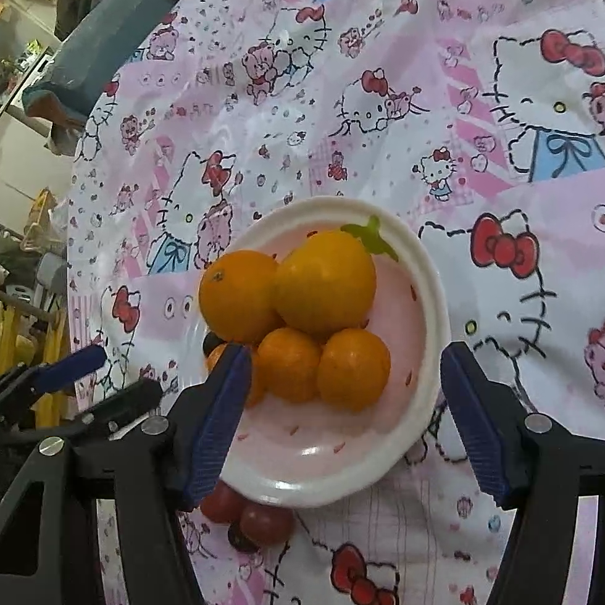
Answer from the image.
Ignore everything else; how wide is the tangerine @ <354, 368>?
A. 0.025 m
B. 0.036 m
B

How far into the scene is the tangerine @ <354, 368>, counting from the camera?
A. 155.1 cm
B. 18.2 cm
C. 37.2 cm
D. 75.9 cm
B

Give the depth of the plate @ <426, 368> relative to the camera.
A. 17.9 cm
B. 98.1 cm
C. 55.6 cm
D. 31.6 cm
A

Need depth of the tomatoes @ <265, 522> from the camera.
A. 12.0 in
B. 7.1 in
B

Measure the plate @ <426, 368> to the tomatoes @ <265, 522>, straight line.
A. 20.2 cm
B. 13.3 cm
B

